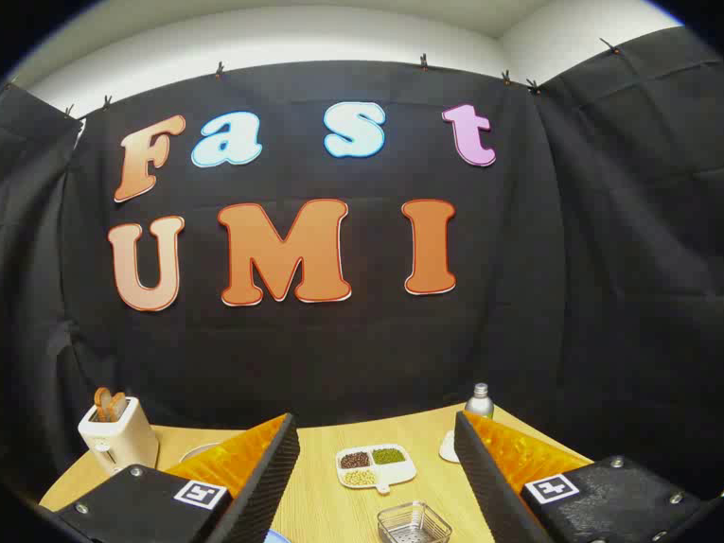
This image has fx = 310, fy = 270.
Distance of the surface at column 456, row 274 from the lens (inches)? Approx. 35.1 in
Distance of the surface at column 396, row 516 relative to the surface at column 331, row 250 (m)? Approx. 0.733 m
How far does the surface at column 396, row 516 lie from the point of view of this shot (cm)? Approx. 35.4 cm
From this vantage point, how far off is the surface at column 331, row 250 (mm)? Approx. 843 mm
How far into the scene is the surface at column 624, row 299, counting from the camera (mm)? Approx. 674 mm
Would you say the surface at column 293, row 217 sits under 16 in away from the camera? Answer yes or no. No
